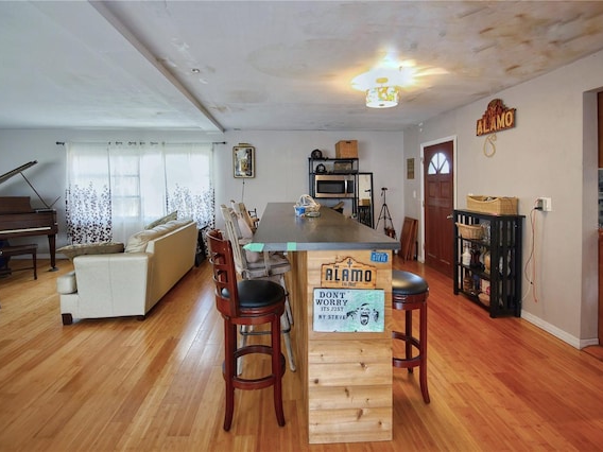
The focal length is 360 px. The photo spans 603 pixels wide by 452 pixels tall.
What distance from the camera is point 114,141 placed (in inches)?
243

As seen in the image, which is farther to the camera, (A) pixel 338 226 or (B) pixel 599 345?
(B) pixel 599 345

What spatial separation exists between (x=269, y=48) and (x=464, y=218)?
113 inches

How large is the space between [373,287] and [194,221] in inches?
184

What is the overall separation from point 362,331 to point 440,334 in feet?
5.31

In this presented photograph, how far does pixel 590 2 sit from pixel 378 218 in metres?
4.77

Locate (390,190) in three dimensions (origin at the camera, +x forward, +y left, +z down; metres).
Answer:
(6.64, -1.60, -0.64)

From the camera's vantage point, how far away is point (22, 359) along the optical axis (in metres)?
2.66

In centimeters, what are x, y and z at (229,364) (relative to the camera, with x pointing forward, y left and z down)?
(189, 37, 72)

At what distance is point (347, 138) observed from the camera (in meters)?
6.51

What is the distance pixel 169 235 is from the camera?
402cm

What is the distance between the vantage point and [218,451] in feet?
5.71

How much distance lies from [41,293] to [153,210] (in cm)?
228

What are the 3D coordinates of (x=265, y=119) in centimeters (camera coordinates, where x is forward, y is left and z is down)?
(536, 53, -157)

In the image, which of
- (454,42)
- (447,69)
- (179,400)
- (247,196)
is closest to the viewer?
(179,400)

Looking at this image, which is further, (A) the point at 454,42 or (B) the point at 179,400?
(A) the point at 454,42

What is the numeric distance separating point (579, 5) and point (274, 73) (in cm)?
211

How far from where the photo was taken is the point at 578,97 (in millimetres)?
2850

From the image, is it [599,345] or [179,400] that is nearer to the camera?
[179,400]

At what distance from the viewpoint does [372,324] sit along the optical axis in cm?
177

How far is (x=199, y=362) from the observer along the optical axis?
263 cm

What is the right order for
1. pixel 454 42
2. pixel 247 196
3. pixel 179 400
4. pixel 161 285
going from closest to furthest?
pixel 179 400
pixel 454 42
pixel 161 285
pixel 247 196

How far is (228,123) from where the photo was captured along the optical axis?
5.65 meters
